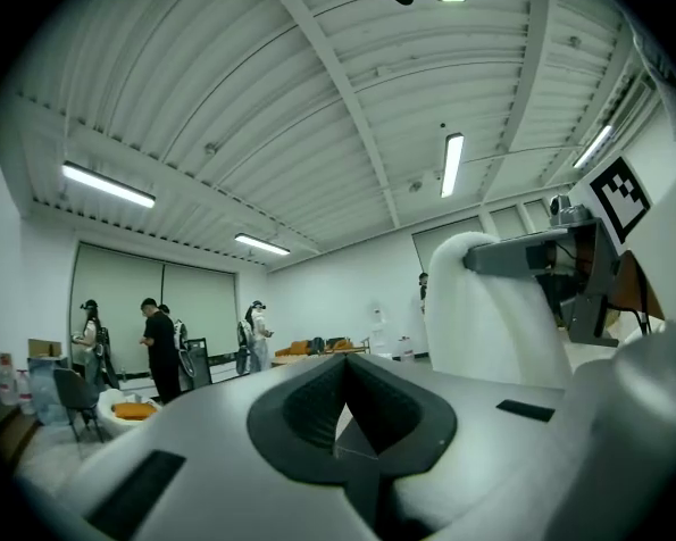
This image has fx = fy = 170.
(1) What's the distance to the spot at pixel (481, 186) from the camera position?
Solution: Roughly 2.504 meters.
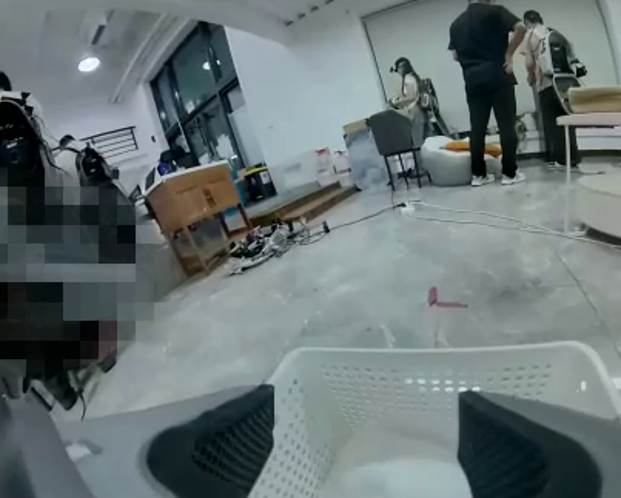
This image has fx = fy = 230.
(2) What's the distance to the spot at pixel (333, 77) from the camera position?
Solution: Roughly 3.225 meters.
